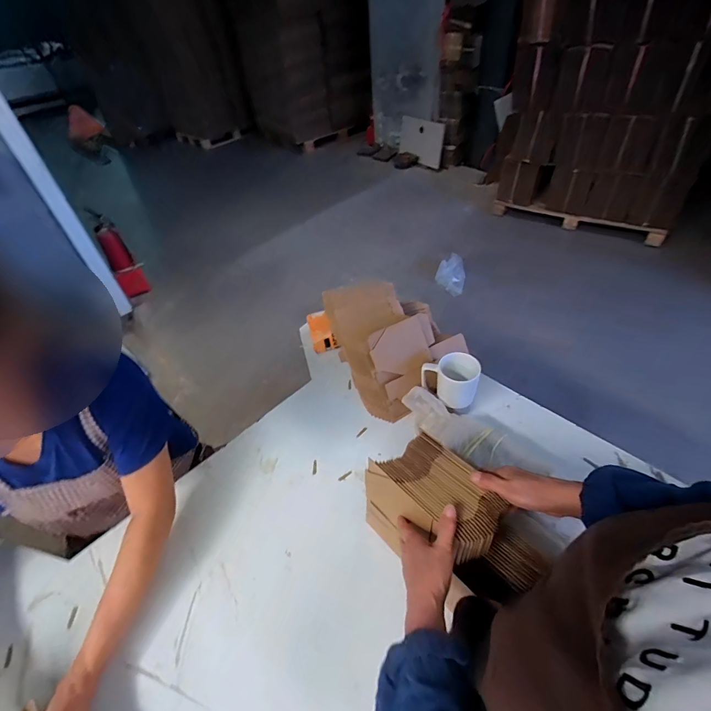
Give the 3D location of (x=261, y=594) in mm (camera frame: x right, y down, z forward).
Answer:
(-162, 410, 653)

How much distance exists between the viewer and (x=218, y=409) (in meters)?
2.036

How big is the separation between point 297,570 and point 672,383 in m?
1.599

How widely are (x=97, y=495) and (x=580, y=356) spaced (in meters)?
1.787

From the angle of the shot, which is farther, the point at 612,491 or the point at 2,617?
the point at 2,617

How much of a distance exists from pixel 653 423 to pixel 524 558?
1.348 meters

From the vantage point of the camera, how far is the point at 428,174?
210.2 centimetres

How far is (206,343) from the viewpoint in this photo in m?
1.956

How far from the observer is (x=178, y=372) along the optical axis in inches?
77.38

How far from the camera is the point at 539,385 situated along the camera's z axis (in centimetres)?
174.8

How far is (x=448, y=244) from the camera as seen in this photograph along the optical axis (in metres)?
1.988

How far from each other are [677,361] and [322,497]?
5.059 feet

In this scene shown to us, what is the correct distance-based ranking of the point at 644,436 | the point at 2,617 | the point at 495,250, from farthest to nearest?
the point at 495,250, the point at 644,436, the point at 2,617

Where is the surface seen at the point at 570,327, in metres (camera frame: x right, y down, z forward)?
(0.964, -0.127, 1.708)

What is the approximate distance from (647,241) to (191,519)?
199.9 centimetres

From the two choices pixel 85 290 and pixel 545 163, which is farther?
pixel 85 290

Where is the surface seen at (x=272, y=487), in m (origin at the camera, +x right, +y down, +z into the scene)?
(-0.170, 0.269, 0.776)

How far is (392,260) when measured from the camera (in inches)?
87.74

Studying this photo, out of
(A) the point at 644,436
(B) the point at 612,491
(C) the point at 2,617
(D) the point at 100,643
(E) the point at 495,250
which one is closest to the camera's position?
(B) the point at 612,491

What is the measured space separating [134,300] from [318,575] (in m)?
2.040

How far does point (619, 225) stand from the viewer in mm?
1610

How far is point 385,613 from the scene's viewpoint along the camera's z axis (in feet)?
2.052

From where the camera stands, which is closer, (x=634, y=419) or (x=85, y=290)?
(x=634, y=419)
